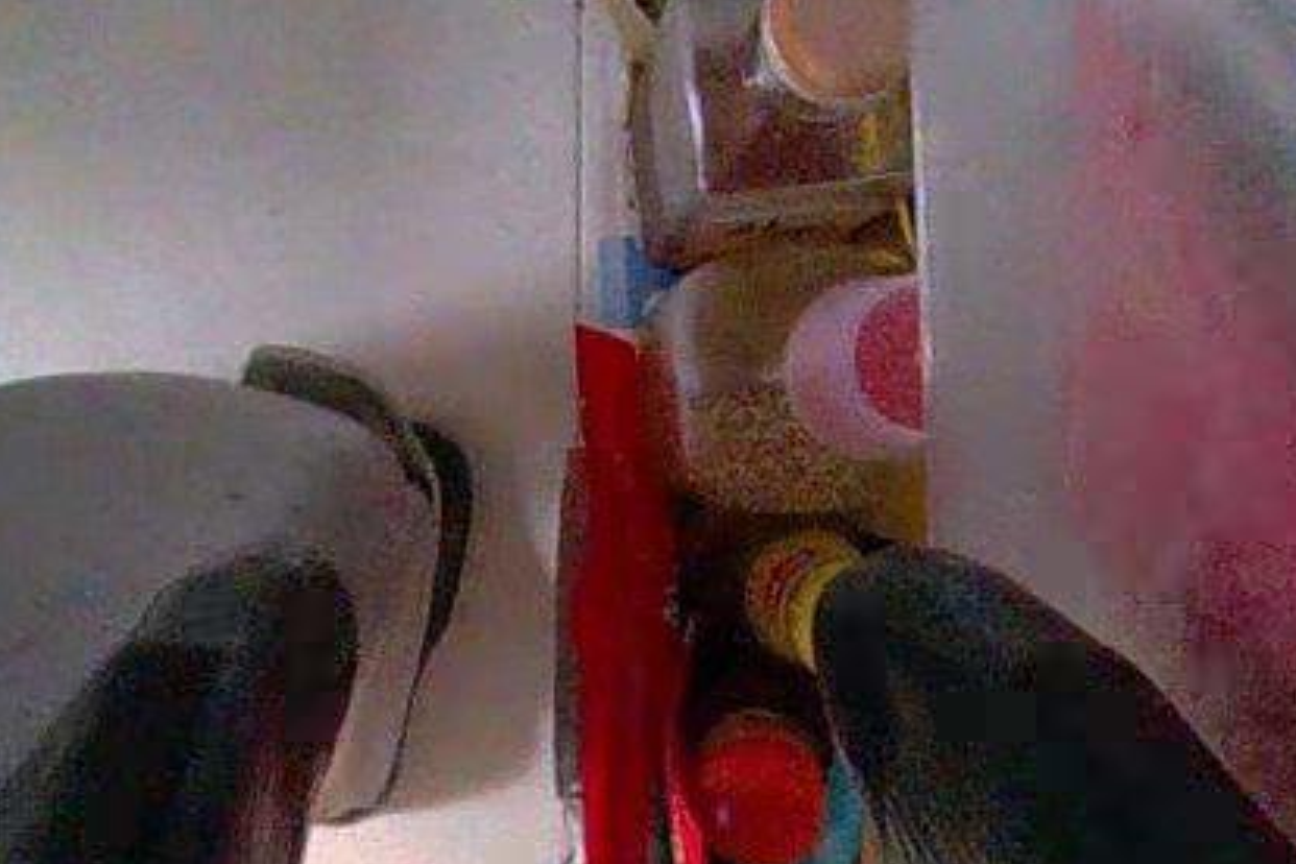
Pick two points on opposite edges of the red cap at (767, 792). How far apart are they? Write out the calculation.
Real size ≈ 3.3 cm
Endpoints: (696, 792), (824, 792)
Size in pixels = 824 − 696 = 128 px
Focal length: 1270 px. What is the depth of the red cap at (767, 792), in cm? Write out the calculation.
Depth = focal length × real size / size in pixels = 1270 × 3.3 / 128 = 32.7 cm
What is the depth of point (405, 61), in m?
0.604
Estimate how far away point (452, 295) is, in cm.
61.7
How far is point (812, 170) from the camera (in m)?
0.320
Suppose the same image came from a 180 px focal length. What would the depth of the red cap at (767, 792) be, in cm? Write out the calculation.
Depth = focal length × real size / size in pixels = 180 × 3.3 / 128 = 4.6 cm
